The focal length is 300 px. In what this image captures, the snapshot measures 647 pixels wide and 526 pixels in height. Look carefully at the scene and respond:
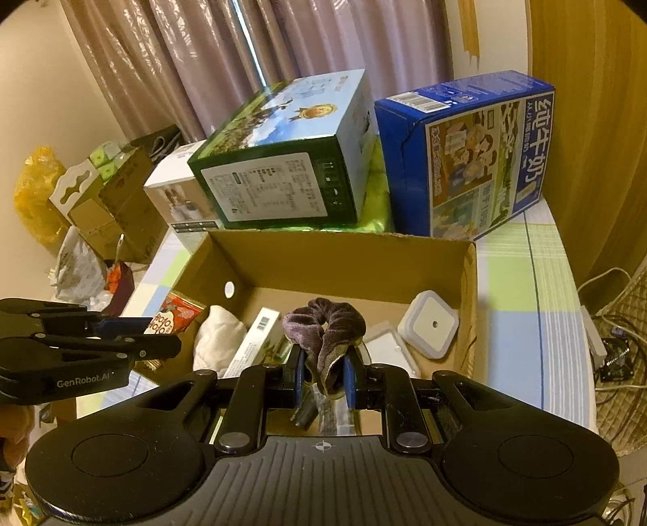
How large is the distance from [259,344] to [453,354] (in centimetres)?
23.3

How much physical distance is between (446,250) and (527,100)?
25.4 centimetres

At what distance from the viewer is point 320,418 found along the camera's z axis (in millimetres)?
328

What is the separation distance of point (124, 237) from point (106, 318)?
1088 mm

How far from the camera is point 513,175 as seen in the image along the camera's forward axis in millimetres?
368

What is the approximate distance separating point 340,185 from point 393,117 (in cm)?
10.1

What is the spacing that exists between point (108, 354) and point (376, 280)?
0.304 metres

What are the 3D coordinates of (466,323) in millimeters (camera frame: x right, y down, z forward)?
(132, 41, 254)

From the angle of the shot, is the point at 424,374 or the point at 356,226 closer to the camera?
the point at 424,374

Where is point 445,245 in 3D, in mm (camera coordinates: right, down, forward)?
(124, -34, 289)

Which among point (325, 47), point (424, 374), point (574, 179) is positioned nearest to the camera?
point (424, 374)

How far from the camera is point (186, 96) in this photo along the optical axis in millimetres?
1230

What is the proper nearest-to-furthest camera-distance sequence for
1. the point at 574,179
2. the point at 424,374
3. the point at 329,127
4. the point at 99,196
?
the point at 329,127 → the point at 424,374 → the point at 574,179 → the point at 99,196

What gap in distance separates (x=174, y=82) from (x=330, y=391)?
1.629 meters

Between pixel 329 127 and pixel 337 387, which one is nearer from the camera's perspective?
pixel 337 387

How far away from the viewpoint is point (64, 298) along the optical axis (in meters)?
0.897

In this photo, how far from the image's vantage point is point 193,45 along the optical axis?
100.7 centimetres

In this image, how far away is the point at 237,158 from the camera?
0.328 m

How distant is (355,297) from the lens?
419mm

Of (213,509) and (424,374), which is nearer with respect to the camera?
(213,509)

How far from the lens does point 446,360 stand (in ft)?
1.103

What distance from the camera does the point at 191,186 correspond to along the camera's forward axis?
1.384ft

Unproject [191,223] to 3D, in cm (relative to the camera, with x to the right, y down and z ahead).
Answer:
(-23.4, -9.8, 49.8)
